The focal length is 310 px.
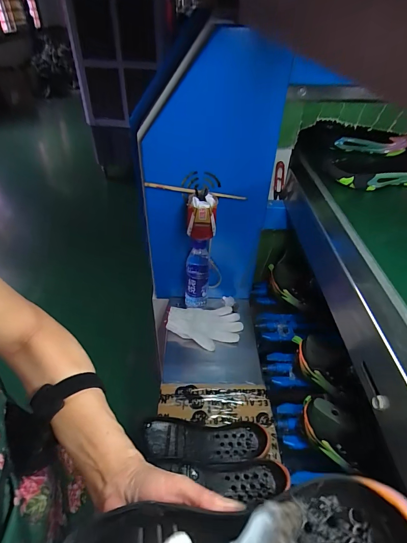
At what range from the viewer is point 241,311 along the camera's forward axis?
931mm

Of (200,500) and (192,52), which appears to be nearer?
(200,500)

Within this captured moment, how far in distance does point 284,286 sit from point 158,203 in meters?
0.422

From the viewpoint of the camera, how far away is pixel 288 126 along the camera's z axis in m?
0.640

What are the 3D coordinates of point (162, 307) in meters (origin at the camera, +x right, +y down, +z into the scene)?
(-0.123, 0.110, 0.940)

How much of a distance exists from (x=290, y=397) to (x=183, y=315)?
33.2cm

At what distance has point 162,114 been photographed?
0.622m

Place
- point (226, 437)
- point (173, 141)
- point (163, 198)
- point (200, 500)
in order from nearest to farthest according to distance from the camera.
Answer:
1. point (200, 500)
2. point (226, 437)
3. point (173, 141)
4. point (163, 198)

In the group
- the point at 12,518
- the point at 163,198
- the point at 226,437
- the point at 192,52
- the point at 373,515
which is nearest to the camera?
the point at 373,515

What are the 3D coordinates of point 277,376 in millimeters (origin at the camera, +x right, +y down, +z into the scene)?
(186, 262, 772)

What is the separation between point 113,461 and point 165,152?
59.3cm

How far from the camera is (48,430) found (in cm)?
34.1

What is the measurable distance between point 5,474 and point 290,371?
2.031 feet

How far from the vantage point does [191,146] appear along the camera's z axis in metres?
0.662

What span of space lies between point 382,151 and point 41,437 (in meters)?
0.880

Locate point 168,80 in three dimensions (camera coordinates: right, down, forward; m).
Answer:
(-0.069, -0.378, 0.632)

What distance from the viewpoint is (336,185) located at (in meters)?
0.648

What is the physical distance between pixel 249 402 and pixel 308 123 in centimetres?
60.4

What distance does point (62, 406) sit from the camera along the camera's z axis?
32.9 centimetres

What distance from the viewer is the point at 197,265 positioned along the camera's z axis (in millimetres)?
810

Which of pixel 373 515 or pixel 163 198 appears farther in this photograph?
pixel 163 198

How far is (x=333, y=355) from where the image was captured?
2.260ft

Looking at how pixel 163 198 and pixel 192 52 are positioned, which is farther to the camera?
pixel 163 198
